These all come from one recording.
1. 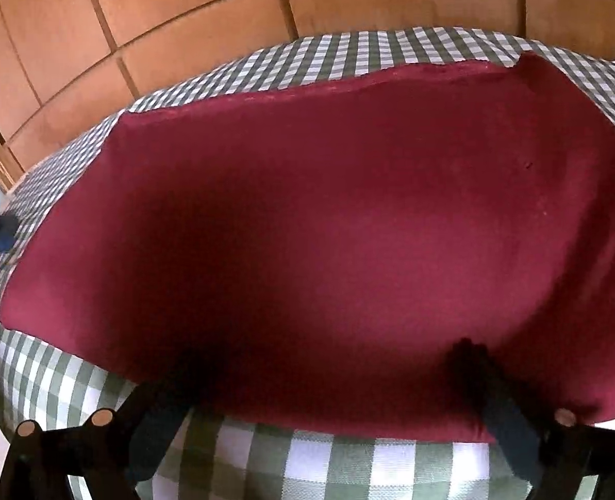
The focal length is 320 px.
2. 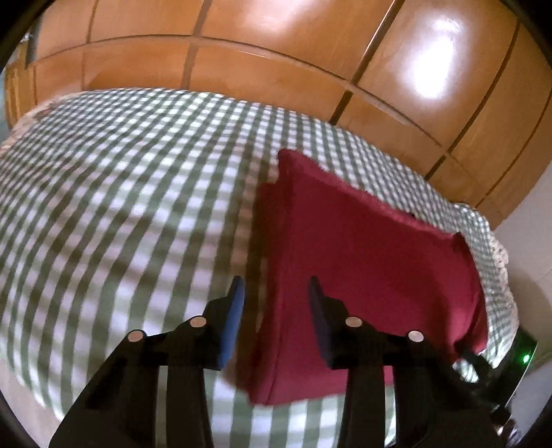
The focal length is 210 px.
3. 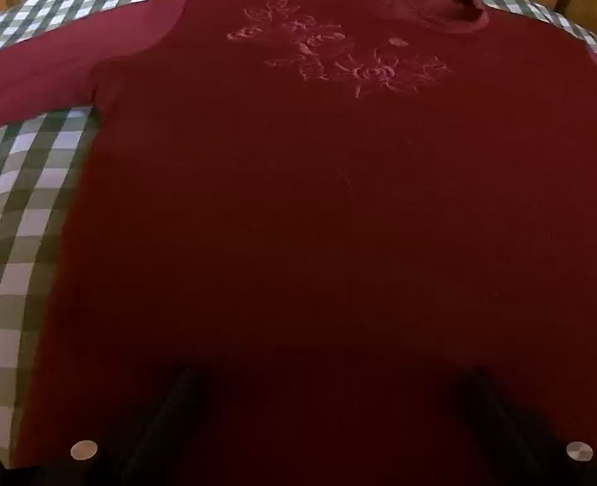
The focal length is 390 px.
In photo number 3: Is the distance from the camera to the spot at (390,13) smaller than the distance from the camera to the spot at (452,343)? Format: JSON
{"answer": false}

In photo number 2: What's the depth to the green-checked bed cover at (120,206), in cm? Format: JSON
{"answer_cm": 18.5}

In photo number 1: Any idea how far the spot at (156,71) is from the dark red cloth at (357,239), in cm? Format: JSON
{"answer_cm": 66.3}

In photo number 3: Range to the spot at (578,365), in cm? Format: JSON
{"answer_cm": 10.5}

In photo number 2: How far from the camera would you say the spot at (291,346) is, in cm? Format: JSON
{"answer_cm": 13.7}

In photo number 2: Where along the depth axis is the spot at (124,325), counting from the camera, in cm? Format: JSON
{"answer_cm": 11.9}

